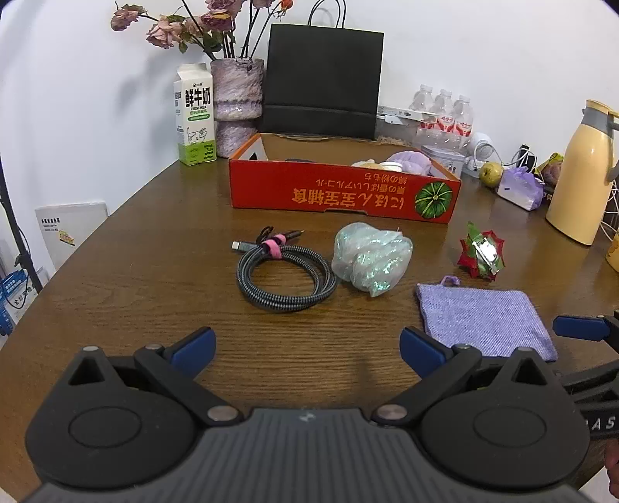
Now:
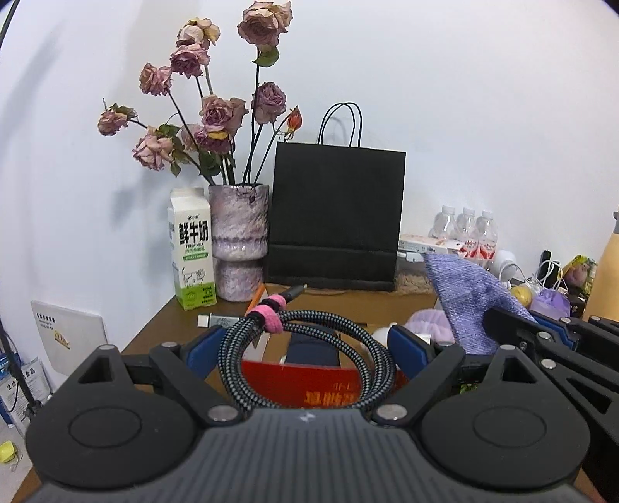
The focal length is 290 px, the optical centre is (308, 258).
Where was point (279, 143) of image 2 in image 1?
[273, 25]
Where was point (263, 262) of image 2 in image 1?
[258, 123]
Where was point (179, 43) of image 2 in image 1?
out of view
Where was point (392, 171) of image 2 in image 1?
[371, 48]
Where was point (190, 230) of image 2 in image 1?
[194, 95]
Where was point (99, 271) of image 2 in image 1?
[103, 159]
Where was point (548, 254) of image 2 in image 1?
[525, 148]
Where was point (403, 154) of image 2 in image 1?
[381, 34]
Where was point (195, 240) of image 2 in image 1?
[199, 103]
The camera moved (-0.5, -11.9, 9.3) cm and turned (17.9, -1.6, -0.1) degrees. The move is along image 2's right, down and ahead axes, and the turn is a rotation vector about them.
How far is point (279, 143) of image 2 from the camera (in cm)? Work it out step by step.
Same point in image 1: (273, 25)
Lens distortion: too large to triangulate
Estimated depth ≈ 51.9 cm
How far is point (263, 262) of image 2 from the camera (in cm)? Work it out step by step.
Same point in image 1: (258, 123)
Lens distortion: too large to triangulate
Estimated depth ≈ 59.9 cm
